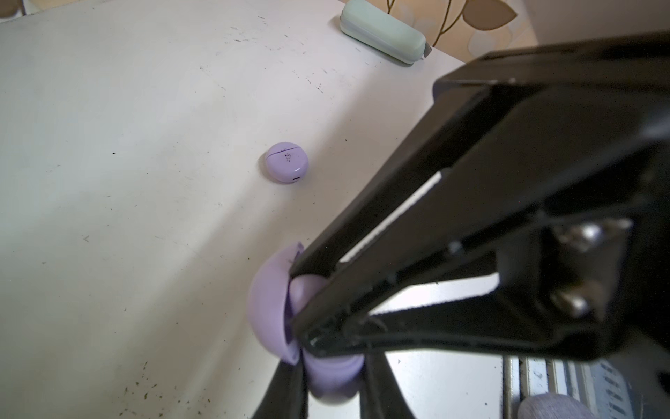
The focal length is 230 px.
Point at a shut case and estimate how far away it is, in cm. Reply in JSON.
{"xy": [286, 163], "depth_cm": 26.4}
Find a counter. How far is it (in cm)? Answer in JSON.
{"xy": [145, 181], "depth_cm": 23.9}
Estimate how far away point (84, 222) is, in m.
0.209
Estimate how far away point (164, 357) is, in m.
0.175
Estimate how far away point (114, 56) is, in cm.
31.8
